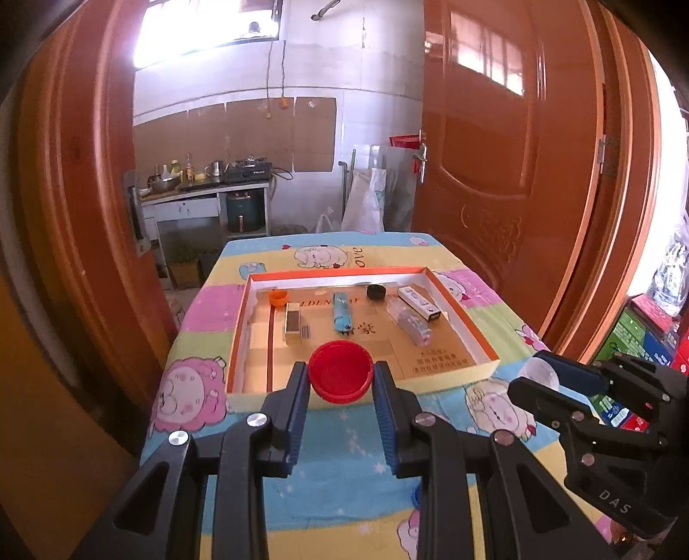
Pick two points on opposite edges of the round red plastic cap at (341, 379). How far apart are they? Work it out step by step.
Actual size ≈ 3.1 cm
Opposite edges: (341, 339), (341, 404)
Size in pixels = 404 - 339 = 65 px
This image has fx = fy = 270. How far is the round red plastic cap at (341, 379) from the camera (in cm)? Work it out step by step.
Distance from the camera = focal length · actual size / size in pixels = 270 · 3.1 / 65 = 12.9 cm
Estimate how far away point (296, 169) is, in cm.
196.8
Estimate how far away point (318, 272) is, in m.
0.414
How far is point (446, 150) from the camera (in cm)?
85.2
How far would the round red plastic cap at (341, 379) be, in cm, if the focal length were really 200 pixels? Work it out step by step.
Distance from the camera = focal length · actual size / size in pixels = 200 · 3.1 / 65 = 9.5 cm
